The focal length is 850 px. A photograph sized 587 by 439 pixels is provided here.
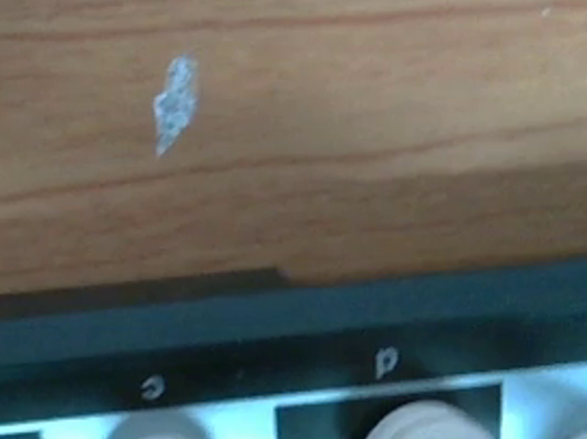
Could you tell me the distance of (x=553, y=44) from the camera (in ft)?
0.437

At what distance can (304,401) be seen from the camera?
0.115 metres

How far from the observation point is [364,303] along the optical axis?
11.5 cm

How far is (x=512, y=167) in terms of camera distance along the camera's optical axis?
0.135 meters

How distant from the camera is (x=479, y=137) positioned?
13.3 cm

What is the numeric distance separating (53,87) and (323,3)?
0.129ft

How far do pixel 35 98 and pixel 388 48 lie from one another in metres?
0.050

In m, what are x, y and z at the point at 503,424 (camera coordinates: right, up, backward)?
(0.029, -0.029, -0.122)

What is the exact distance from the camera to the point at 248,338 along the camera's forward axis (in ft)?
0.367

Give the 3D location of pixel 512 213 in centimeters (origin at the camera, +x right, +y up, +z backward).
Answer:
(3.2, 0.1, -13.6)

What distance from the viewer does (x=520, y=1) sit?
13.1 centimetres

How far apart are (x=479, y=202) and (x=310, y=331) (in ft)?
0.119

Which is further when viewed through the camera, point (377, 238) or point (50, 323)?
point (377, 238)

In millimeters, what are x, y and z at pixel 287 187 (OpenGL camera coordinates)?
(-1, 5, -127)

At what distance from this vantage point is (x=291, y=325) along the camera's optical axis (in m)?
0.113

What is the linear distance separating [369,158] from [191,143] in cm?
2.6

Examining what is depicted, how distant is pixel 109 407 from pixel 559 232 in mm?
73

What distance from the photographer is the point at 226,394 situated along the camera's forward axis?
0.113 meters

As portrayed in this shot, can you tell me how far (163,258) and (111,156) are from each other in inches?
0.66
